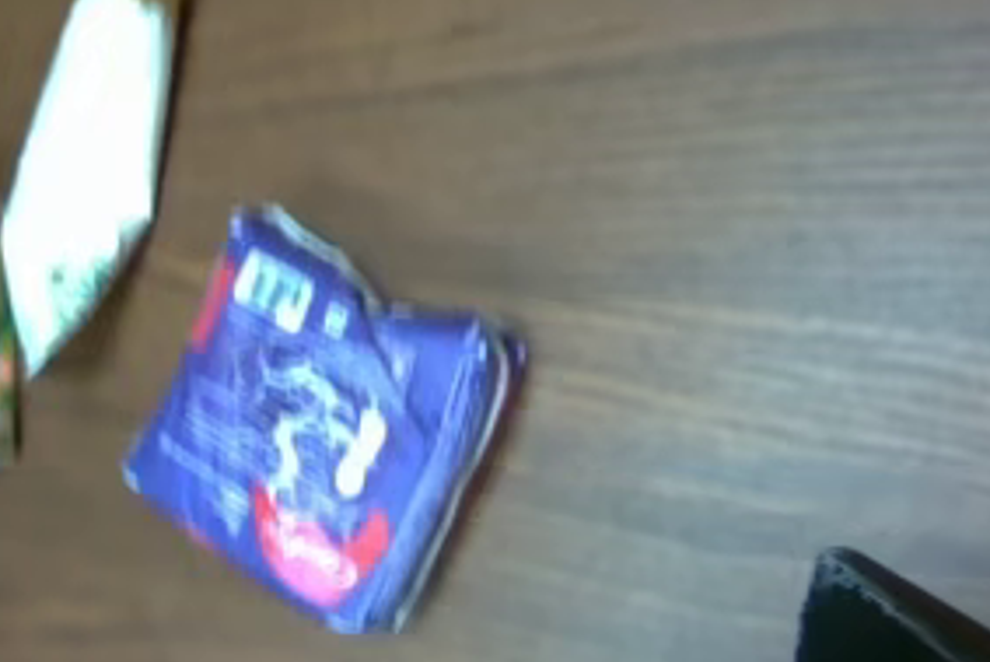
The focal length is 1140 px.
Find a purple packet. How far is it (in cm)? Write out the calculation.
Pixel: (313, 446)
Opposite edges: (182, 362), (462, 491)
Span in pixels = sqrt((462 - 182)^2 + (491 - 362)^2) = 308 px
Physical span: about 12.3 cm
Depth = focal length * physical span / span in pixels = 1140 * 12.3 / 308 = 45.5 cm
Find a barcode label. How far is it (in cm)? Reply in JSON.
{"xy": [274, 288], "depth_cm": 45.2}
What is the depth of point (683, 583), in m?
0.420
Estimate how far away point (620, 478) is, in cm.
43.8
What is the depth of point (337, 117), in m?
0.529
